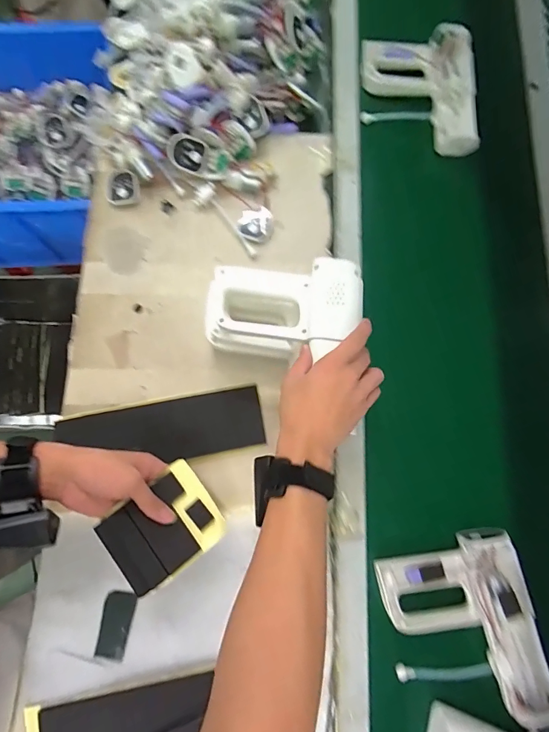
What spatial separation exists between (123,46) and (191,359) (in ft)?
1.883

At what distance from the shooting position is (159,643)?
52.5 centimetres

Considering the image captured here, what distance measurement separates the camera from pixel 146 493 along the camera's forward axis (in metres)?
0.416

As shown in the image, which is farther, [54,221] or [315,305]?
[54,221]

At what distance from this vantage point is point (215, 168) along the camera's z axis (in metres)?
0.631

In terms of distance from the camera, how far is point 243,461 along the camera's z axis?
57.7cm

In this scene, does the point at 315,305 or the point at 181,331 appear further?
the point at 181,331

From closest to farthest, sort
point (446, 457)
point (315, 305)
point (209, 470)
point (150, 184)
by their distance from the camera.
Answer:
point (315, 305) < point (209, 470) < point (150, 184) < point (446, 457)

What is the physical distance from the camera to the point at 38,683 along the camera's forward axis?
0.506 meters

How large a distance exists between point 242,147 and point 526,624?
0.794 m

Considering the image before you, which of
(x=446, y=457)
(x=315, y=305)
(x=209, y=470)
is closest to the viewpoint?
(x=315, y=305)

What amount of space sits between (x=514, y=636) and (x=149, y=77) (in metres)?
0.983

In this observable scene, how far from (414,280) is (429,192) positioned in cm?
14.4

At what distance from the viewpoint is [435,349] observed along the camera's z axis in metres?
0.703

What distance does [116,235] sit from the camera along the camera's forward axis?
0.660m

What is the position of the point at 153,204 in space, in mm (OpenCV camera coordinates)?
(-201, -270, 655)

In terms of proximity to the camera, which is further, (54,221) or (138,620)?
(54,221)

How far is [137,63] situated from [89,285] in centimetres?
39.3

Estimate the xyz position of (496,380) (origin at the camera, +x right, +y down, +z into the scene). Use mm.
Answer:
(388, 25, 687)

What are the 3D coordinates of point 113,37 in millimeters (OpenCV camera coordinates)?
(-288, -589, 704)

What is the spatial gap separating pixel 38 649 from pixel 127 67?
35.95 inches

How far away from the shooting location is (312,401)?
386mm

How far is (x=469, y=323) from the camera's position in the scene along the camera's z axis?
0.676 m
